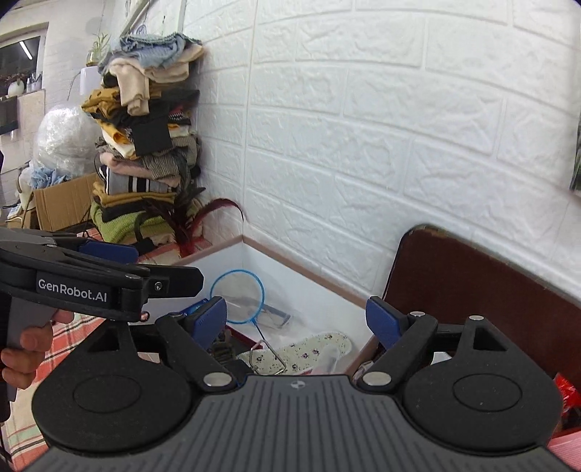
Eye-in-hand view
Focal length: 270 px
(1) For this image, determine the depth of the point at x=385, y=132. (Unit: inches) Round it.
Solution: Somewhere near 12 in.
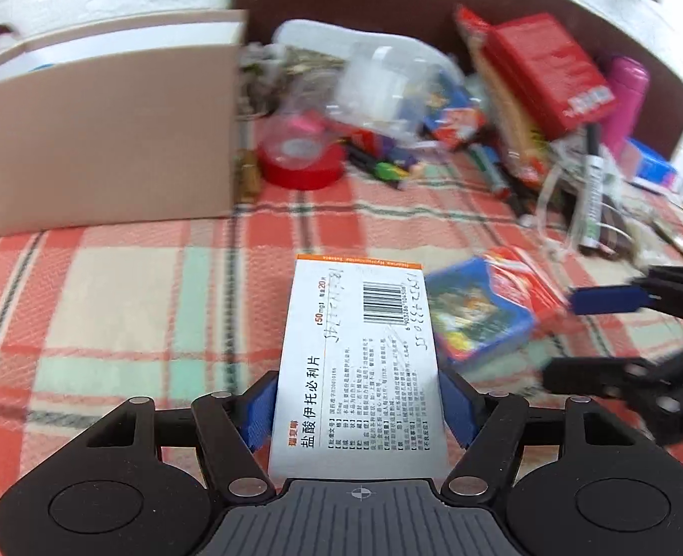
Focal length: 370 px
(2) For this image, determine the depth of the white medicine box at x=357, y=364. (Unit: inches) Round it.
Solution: Somewhere near 6 in.
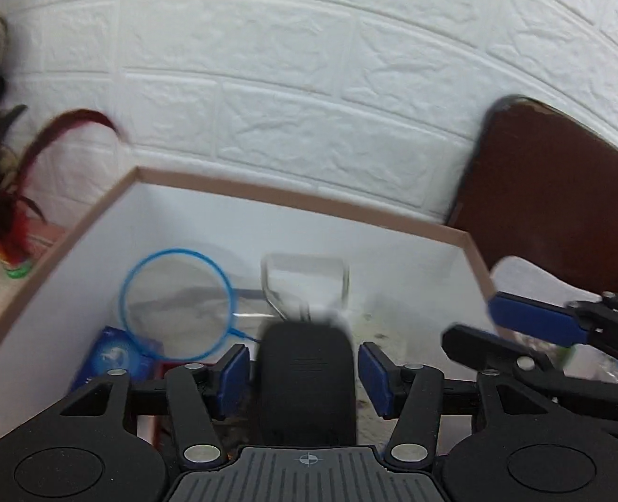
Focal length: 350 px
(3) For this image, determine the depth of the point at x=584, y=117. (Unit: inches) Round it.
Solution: Somewhere near 9 in.
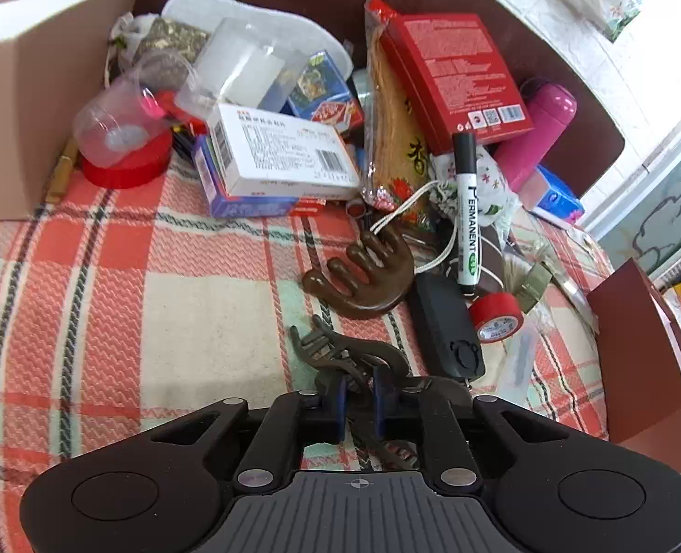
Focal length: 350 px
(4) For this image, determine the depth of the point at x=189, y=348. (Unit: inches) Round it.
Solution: Somewhere near 6 in.
